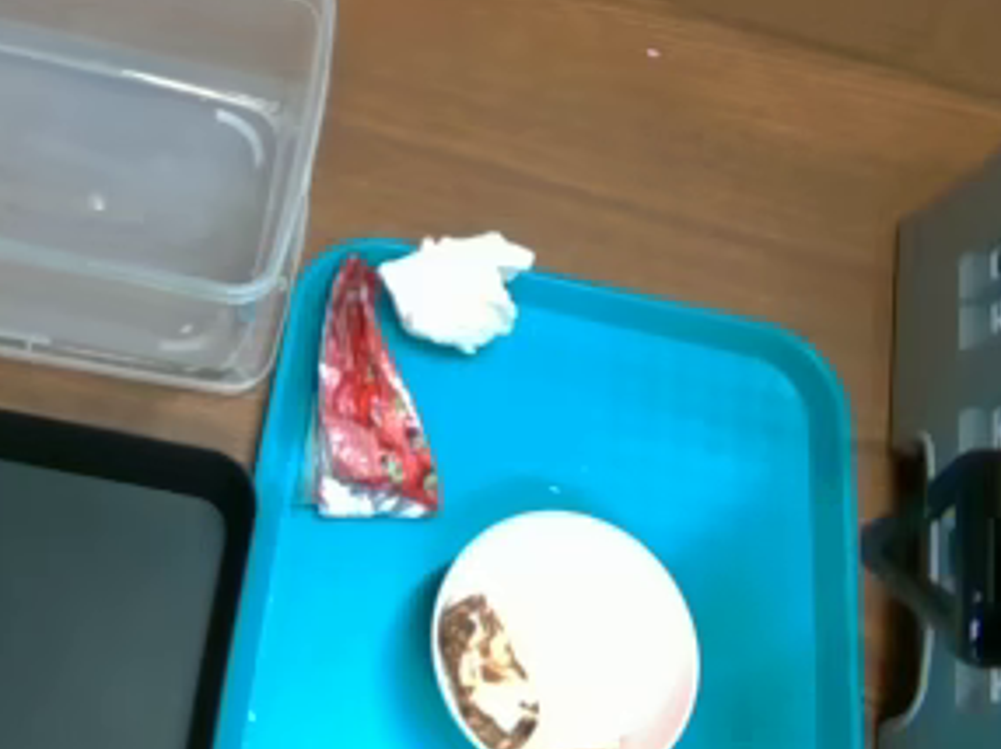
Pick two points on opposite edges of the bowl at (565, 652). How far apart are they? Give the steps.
Actual size ≈ 12.1 cm
Edges: (432, 652), (698, 652)
Size in pixels = 698 − 432 = 266 px
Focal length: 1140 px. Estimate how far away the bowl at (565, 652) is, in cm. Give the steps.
Distance = focal length × actual size ÷ size in pixels = 1140 × 12.1 ÷ 266 = 51.9 cm
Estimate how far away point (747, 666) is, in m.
0.552
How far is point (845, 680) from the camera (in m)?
0.549
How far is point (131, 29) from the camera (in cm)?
58.1
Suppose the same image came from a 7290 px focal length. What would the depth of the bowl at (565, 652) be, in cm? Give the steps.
Distance = focal length × actual size ÷ size in pixels = 7290 × 12.1 ÷ 266 = 331.6 cm
